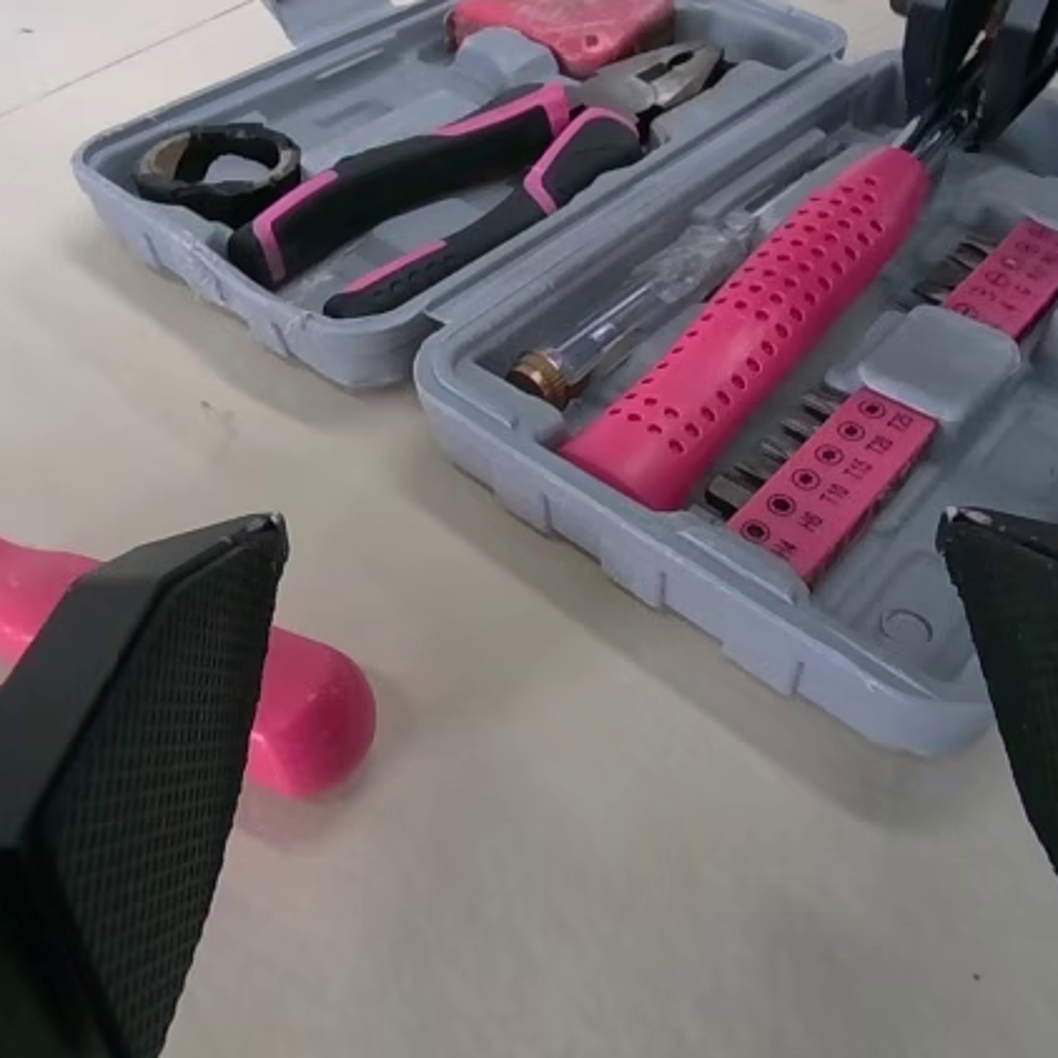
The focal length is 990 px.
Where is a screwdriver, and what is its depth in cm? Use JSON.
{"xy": [670, 424], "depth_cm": 17.7}
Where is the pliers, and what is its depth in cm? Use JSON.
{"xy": [557, 134], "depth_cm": 26.3}
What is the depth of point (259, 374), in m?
0.224
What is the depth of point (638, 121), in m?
0.264
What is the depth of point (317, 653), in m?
0.150
